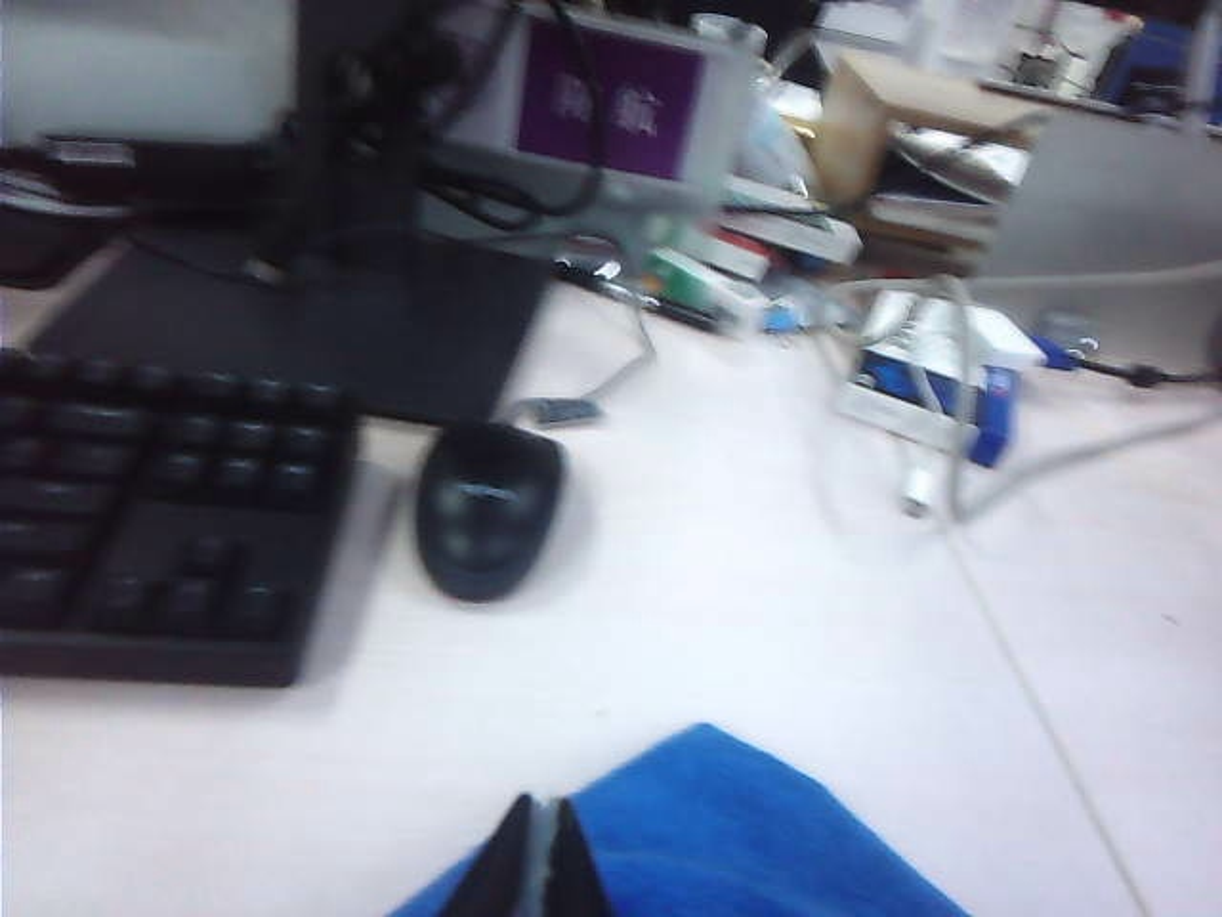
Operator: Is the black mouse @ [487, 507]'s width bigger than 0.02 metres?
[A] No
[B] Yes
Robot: [B]
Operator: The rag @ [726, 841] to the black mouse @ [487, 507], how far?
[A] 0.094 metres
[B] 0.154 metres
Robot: [B]
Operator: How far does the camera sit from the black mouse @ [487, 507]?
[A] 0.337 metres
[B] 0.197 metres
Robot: [A]
